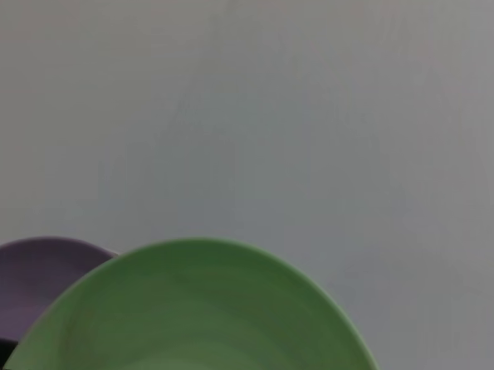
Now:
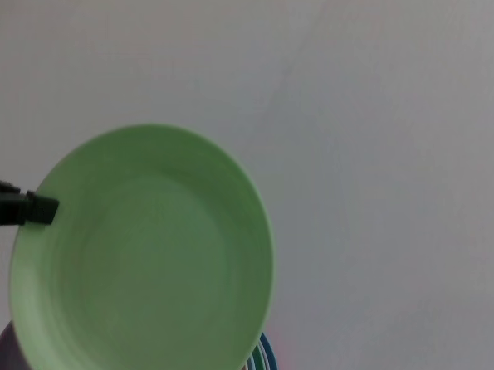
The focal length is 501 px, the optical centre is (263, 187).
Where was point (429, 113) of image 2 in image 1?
[359, 71]
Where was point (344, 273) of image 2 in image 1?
[279, 235]
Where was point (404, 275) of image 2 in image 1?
[338, 234]
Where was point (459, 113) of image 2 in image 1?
[388, 70]
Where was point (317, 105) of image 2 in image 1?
[248, 65]
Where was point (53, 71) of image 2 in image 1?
out of view
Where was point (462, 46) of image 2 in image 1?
[391, 2]
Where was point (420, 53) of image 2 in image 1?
[349, 9]
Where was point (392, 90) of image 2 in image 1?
[322, 48]
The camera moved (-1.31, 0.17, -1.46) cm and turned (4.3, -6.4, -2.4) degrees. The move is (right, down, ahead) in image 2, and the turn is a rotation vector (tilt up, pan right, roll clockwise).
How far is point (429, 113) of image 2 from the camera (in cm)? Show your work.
Match in image 1: (359, 71)
Lens distortion: small
Corrected for the turn = (359, 71) rotated by (-4.3, 6.4, 2.4) degrees = (421, 113)
Disparity in x = 421 - 429 = -8 px, too small to triangulate
Estimated depth ≈ 62.5 cm
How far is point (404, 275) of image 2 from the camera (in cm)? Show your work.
Match in image 1: (338, 234)
Lens distortion: small
Corrected for the turn = (338, 234) rotated by (-4.3, 6.4, 2.4) degrees = (395, 278)
Disparity in x = 395 - 404 = -9 px, too small to triangulate
Estimated depth ≈ 55.7 cm
